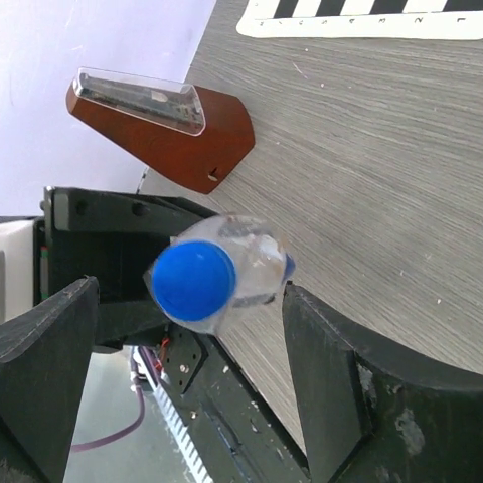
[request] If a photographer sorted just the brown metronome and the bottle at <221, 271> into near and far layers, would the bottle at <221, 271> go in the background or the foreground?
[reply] The foreground
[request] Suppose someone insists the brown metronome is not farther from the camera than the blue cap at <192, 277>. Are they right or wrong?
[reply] Wrong
